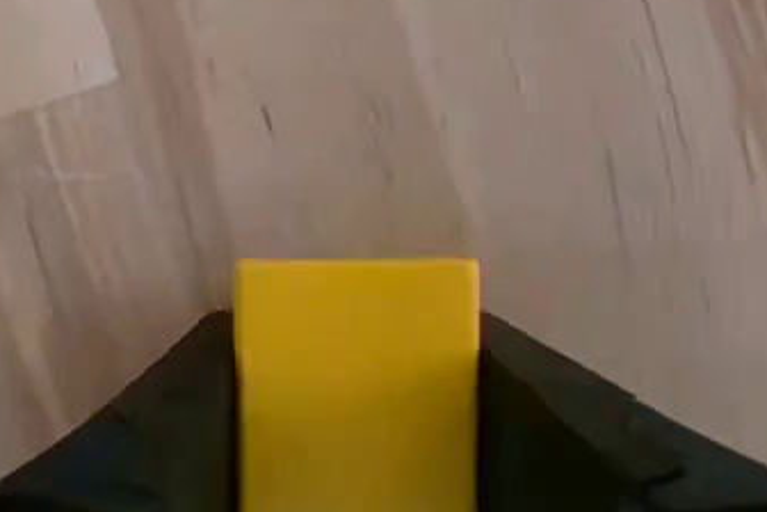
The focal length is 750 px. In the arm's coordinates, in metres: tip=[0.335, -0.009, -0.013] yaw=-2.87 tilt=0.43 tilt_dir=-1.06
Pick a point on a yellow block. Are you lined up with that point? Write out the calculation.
Yellow block: pixel (357, 408)
Going straight down, the gripper lands at: (359, 340)
Gap right in the image: about 0.000 m
Gap up in the image: about -0.005 m
Image right, in the arm's axes = (cos(yaw), sin(yaw)) = (cos(-2.87), sin(-2.87)) = (-0.963, -0.268)
Image up, in the arm's axes = (-sin(yaw), cos(yaw)) = (0.268, -0.963)
Move = gap right * image right + gap up * image up = 0.000 * (-0.963, -0.268) + (-0.005) * (0.268, -0.963) = (-0.001, 0.005) m
Target = tip + move = (0.335, -0.009) + (-0.001, 0.005) = (0.334, -0.004) m
Distance to move = sqrt((-0.001)^2 + 0.005^2) = 0.005 m
Lined up (within 0.02 m)? 0.005 < 0.02, so yes
